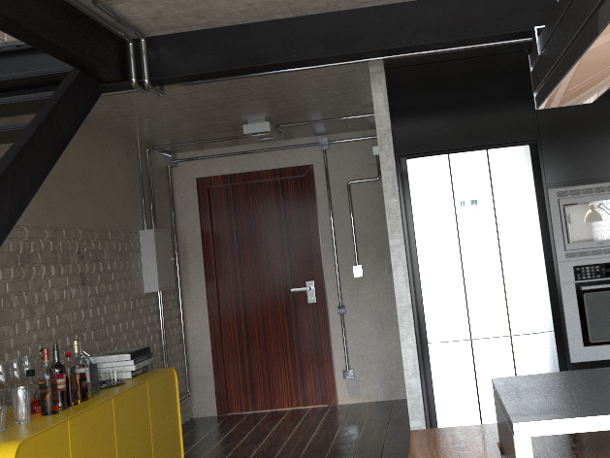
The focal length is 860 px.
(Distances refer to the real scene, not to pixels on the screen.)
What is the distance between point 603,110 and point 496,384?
275 centimetres

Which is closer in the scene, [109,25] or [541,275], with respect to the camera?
[109,25]

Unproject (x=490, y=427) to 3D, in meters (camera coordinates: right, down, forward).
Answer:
(0.63, 0.67, 2.95)

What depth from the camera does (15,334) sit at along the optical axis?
4.93 m

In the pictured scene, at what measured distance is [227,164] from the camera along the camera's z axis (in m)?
8.17

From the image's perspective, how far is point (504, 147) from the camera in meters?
4.91

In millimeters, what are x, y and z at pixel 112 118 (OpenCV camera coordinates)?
(-1367, -782, 6080)

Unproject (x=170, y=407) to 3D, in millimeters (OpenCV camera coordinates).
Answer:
(-830, 1091, 5439)

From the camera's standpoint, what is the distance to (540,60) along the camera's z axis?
164 centimetres

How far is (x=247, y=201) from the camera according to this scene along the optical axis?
26.8ft

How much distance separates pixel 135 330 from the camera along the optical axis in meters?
6.87

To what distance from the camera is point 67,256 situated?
18.7 ft

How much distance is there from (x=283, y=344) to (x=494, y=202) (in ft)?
12.0

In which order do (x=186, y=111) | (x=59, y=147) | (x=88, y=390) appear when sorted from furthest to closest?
(x=186, y=111) > (x=88, y=390) > (x=59, y=147)

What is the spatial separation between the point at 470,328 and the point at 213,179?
386cm

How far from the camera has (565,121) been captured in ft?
16.0

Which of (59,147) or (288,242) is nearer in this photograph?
(59,147)

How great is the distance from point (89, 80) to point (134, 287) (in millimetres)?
3276

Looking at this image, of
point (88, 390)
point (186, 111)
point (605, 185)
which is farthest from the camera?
point (186, 111)

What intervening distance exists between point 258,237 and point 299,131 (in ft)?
3.77

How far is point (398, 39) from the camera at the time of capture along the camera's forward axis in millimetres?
3860

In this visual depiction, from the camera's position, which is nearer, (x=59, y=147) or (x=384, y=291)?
(x=59, y=147)

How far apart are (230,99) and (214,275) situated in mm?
2724
